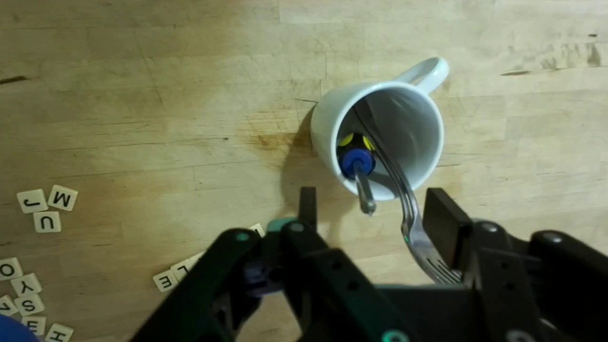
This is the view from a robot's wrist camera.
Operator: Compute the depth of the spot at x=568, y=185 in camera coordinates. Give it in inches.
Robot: 16 in or so.
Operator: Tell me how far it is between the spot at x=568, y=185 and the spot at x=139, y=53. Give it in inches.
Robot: Looks like 18 in.
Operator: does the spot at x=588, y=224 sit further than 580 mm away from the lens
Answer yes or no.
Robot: No
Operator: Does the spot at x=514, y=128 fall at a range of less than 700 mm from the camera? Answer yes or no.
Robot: Yes
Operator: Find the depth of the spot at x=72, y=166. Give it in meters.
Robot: 0.29 m.
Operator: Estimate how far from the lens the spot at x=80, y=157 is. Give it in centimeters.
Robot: Somewhere near 29 cm.
